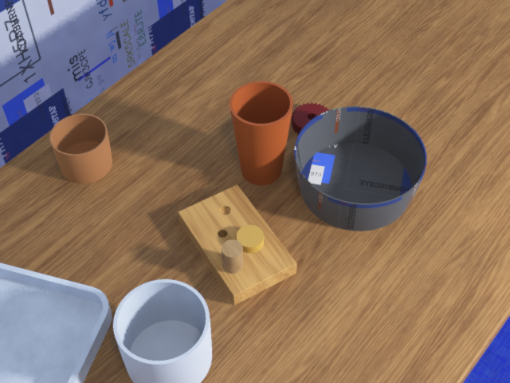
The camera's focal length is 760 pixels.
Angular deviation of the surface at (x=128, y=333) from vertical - 2°
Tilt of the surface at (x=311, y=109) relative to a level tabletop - 1°
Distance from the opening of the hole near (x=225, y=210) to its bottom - 0.003 m
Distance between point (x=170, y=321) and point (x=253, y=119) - 0.237 m
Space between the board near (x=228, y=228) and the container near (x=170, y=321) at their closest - 0.041 m
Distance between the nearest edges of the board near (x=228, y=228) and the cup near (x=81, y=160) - 0.108 m
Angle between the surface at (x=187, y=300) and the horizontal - 89°
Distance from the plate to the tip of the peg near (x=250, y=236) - 0.010 m
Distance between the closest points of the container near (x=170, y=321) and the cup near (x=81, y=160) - 0.192 m
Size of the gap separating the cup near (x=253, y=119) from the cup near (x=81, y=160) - 0.140 m
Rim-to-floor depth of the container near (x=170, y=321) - 0.066 m
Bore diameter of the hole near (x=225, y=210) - 0.012 m
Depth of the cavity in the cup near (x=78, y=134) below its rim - 0.041 m
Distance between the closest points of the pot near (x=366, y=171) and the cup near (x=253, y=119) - 0.010 m
